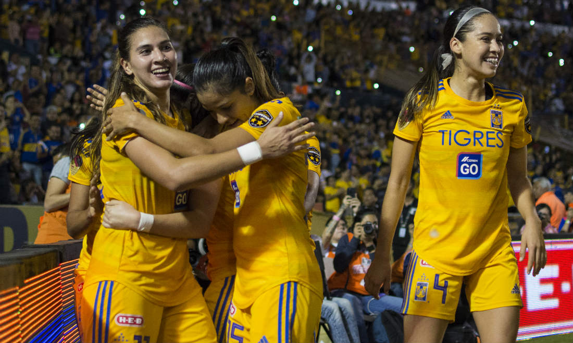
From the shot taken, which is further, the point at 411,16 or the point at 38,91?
the point at 411,16

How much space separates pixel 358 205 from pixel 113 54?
13.9 feet

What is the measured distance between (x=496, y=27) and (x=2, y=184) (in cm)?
795

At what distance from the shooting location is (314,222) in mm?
9172

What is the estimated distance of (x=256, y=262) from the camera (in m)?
2.68

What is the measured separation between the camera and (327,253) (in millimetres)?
7258

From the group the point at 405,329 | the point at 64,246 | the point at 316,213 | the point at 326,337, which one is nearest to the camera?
the point at 405,329

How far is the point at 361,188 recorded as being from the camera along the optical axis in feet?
43.5

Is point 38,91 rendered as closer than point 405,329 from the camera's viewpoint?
No

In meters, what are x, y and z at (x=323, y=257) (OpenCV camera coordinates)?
(0.44, 1.01, 7.15)

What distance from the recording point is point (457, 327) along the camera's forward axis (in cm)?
590

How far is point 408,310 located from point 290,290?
0.91m

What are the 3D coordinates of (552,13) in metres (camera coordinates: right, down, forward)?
(13.98, -8.28, 32.03)

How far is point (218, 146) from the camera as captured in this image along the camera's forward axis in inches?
105

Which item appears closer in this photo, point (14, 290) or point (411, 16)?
point (14, 290)

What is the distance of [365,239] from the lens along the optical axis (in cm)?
678

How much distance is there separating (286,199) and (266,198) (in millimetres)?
92

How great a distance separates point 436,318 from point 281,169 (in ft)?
3.85

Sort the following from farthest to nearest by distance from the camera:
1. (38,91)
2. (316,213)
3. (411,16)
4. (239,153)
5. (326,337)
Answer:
(411,16)
(38,91)
(316,213)
(326,337)
(239,153)

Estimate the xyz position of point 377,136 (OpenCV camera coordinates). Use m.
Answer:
(2.78, -1.07, 18.53)

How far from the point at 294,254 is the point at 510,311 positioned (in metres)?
1.26

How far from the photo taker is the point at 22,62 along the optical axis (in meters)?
12.8

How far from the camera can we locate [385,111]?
2144 centimetres
